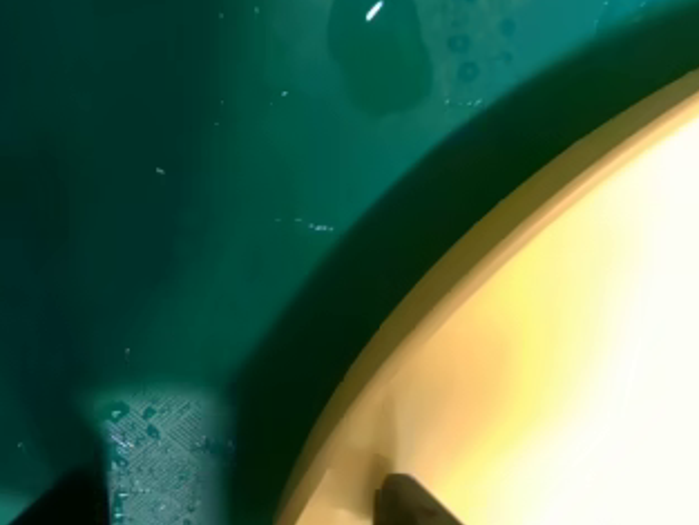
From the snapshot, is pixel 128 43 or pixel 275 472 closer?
pixel 128 43

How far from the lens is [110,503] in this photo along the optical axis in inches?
3.75

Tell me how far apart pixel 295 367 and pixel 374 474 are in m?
0.017

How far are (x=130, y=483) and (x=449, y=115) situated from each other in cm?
6.3

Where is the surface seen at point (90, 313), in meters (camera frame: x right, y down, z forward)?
(-0.032, 0.006, 0.085)

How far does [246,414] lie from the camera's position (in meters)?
0.095

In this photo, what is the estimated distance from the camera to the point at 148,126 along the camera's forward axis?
7.9 cm

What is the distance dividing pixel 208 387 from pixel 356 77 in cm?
4.3

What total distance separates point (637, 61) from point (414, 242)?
0.033m

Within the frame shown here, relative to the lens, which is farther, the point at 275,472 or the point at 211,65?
the point at 275,472

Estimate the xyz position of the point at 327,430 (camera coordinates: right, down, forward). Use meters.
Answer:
(-0.003, 0.022, 0.096)

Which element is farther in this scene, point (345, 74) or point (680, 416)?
point (680, 416)

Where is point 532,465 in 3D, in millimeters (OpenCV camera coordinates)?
(24, 27, 101)

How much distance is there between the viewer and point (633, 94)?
91 mm

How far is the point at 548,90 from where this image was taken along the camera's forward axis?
0.290ft

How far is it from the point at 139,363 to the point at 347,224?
0.031 metres

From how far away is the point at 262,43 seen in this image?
7.9 centimetres

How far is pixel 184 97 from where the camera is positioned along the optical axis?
0.079 metres

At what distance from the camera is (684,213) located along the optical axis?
3.64 inches

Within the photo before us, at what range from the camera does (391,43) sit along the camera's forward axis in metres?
0.082

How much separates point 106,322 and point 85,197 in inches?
0.63
